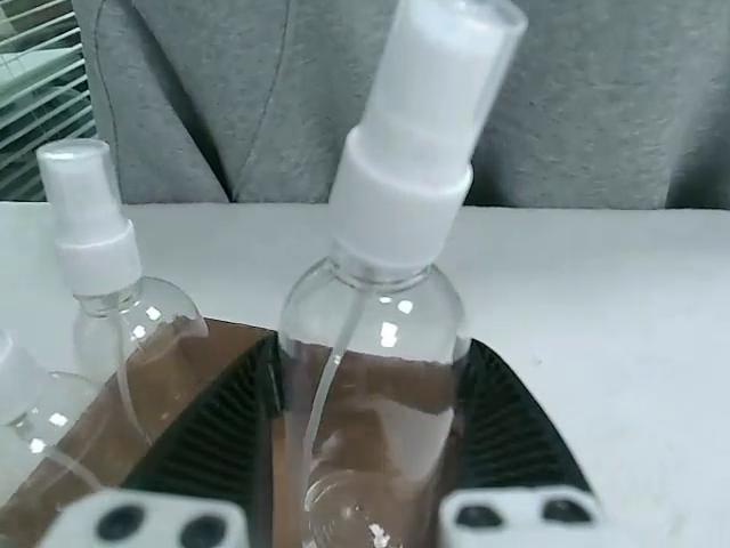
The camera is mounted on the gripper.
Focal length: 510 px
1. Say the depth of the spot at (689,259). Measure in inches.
about 13.1 inches
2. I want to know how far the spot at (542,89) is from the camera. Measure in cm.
about 32.7 centimetres
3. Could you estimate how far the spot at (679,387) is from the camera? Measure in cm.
about 25.9 centimetres
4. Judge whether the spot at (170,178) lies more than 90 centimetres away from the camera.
no
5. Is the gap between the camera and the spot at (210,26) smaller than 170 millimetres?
no
